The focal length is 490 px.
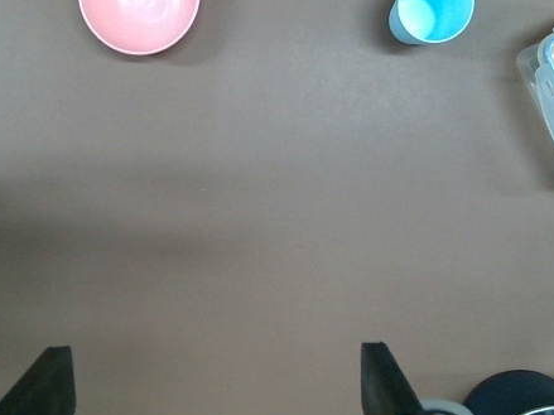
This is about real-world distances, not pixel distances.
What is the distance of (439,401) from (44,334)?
52.1 cm

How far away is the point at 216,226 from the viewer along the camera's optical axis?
608mm

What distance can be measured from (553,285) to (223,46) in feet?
1.640

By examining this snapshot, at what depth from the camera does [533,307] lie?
632mm

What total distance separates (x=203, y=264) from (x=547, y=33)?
1.613ft

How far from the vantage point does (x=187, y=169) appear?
593 millimetres

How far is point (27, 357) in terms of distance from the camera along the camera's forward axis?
0.640 m

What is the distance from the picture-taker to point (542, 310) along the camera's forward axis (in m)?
0.634

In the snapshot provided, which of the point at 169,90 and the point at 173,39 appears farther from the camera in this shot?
the point at 169,90

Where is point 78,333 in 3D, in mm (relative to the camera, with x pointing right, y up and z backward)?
(-259, -164, -635)

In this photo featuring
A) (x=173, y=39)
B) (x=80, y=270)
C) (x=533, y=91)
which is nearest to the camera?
(x=173, y=39)

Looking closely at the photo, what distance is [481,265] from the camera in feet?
2.038

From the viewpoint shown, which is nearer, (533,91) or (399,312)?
(533,91)

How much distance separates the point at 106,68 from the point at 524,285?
22.75 inches

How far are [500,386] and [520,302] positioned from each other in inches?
4.24

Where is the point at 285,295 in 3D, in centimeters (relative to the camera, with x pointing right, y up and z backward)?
(1.0, -11.0, -62.7)

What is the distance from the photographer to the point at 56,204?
600 mm

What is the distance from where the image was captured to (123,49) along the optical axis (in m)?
0.528

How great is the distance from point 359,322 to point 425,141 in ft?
0.788

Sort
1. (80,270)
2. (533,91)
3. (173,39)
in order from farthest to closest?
(80,270), (533,91), (173,39)

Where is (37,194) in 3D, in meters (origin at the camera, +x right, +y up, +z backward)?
(-0.301, 0.016, -0.597)

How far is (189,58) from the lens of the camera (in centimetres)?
56.6
